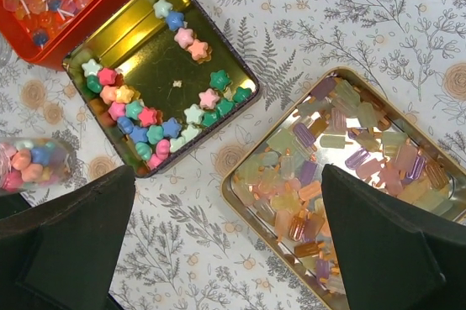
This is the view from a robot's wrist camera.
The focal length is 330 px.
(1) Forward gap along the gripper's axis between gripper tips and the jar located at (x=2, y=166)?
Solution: 113 mm
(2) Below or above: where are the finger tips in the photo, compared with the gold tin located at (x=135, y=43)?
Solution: below
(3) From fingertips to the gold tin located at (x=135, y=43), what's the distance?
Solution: 318 mm
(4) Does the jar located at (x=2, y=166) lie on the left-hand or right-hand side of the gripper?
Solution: left
